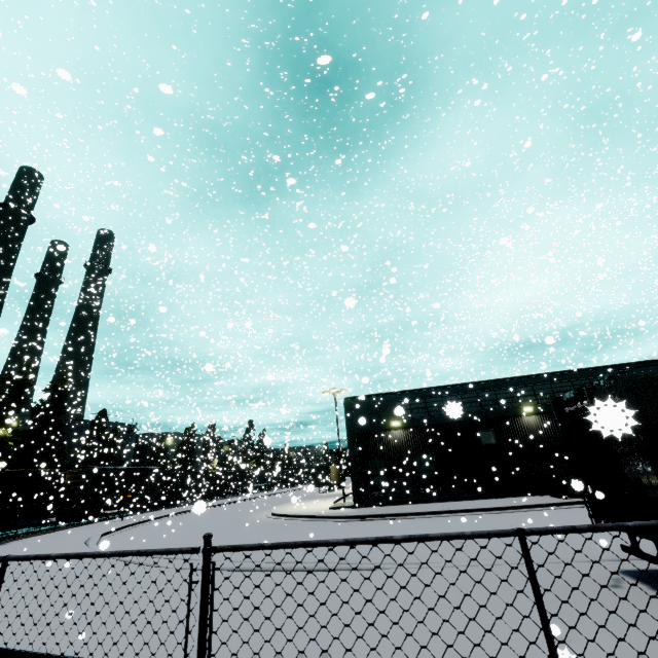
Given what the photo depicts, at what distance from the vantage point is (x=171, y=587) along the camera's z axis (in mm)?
8523

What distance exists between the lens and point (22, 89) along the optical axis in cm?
449

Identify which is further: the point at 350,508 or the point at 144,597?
the point at 350,508

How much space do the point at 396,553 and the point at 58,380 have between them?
47581 millimetres

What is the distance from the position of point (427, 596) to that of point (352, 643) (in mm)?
2271

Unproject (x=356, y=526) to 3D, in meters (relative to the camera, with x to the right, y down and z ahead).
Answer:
(1.43, 10.38, 17.25)

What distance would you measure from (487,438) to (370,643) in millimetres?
21719

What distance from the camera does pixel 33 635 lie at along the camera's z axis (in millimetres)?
6238

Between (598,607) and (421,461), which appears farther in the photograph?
(421,461)

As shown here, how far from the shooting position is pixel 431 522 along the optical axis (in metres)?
16.6

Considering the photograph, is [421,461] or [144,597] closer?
[144,597]

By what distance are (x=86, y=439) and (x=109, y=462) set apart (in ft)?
15.3

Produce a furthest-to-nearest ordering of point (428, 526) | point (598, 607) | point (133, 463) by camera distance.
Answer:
point (133, 463) > point (428, 526) > point (598, 607)

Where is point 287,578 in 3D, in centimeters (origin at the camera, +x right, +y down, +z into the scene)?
(-107, 639, 844)

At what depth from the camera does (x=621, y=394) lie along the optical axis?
5.91m

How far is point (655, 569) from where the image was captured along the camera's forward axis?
6.91 m

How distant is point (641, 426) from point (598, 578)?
11.6ft

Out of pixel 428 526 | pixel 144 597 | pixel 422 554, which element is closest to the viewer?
pixel 144 597

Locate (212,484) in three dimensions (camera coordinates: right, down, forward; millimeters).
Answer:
(-18854, 25166, 53156)

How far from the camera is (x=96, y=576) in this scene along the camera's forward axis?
10.4 m

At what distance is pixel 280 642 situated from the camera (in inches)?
204

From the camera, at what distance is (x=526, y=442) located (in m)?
23.0

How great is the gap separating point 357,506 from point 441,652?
20.3 m
